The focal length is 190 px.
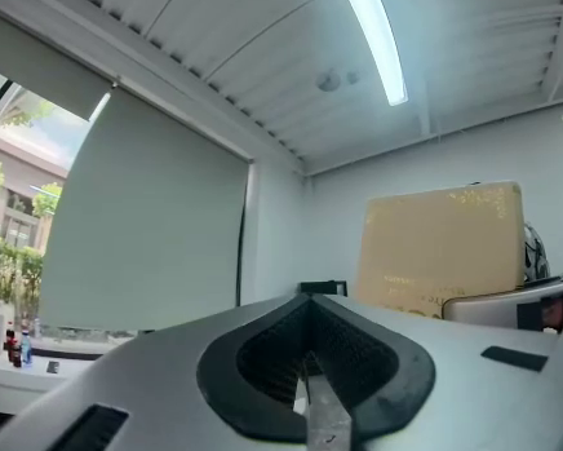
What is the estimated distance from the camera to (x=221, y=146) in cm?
223.2

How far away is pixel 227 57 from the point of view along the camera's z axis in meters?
1.41

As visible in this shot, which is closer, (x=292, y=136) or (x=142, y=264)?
(x=142, y=264)

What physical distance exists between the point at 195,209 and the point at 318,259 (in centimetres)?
181.0

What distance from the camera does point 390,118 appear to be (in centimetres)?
200.1

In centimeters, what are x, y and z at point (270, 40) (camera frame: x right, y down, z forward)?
(-15.0, -155.6, 123.3)

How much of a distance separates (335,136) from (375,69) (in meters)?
1.12

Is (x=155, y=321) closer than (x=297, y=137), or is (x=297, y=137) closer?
(x=155, y=321)

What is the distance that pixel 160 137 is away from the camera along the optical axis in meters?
1.64

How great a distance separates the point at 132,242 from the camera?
4.603 ft

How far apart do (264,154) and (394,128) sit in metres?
1.86

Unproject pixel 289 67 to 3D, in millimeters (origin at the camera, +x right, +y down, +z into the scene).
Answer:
(37, -1491, 1496)

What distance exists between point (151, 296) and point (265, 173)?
1.82 meters

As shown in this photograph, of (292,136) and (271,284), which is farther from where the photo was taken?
(292,136)

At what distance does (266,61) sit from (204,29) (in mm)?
629

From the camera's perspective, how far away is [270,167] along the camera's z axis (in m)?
2.58

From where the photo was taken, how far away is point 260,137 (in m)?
2.32

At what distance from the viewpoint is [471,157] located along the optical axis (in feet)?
5.61

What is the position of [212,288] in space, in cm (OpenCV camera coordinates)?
(-69.1, 63.7, 192.6)

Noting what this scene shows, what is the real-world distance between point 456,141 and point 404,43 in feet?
5.32

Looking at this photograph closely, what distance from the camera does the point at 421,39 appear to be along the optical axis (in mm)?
959
